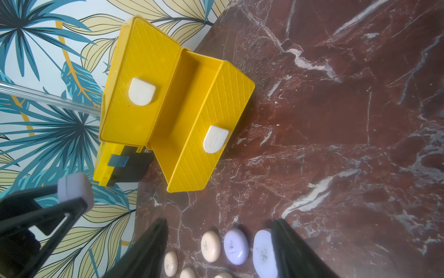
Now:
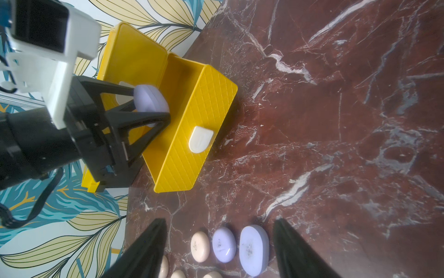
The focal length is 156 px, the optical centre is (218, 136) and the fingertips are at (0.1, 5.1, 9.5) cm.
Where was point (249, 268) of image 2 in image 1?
[263, 273]
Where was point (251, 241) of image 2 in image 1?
[266, 246]
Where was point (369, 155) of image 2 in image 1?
[404, 162]
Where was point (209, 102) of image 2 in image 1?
[225, 100]
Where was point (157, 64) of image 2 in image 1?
[170, 60]
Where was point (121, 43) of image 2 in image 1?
[135, 38]
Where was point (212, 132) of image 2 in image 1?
[227, 131]
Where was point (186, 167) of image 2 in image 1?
[200, 168]
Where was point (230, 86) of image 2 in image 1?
[248, 84]
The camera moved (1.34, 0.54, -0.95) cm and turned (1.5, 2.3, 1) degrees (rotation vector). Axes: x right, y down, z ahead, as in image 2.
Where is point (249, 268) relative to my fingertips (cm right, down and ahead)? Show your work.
In image 1: (263, 273)
Lens distortion: small
Corrected for the turn = (263, 273) rotated by (-1.5, -2.3, -1) degrees = (260, 278)
Disparity in x = 260 - 249 = 11 px
Pixels from centre = 260 - 218 = 42 px
Depth = (focal length × move right - pixels from centre × move ahead) / disparity = (156 × 1.34 - 42 × (-0.95)) / 11 = (209.04 - (-39.9)) / 11 = 248.94 / 11 = 22.6 cm
Right of the camera ≈ 4.5 cm
Down from the camera ≈ 17.8 cm
Offset = (right, down, depth) - fingertips = (4.5, 17.8, 22.6) - (0.1, 5.1, 9.5) = (4.4, 12.7, 13.1) cm
Between the fingers? no
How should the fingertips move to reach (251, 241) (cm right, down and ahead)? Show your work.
In image 1: (266, 246)
Lens distortion: small
Corrected for the turn = (266, 246) rotated by (-1.5, -2.3, -1) degrees = (262, 250)
Disparity in x = 262 - 251 = 11 px
Pixels from centre = 262 - 218 = 44 px
Depth = (focal length × move right - pixels from centre × move ahead) / disparity = (156 × 1.34 - 44 × (-0.95)) / 11 = (209.04 - (-41.8)) / 11 = 250.84 / 11 = 22.8 cm
Right of the camera ≈ 4.9 cm
Down from the camera ≈ 14.3 cm
Offset = (right, down, depth) - fingertips = (4.9, 14.3, 22.8) - (0.1, 5.1, 9.5) = (4.8, 9.2, 13.3) cm
Between the fingers? no
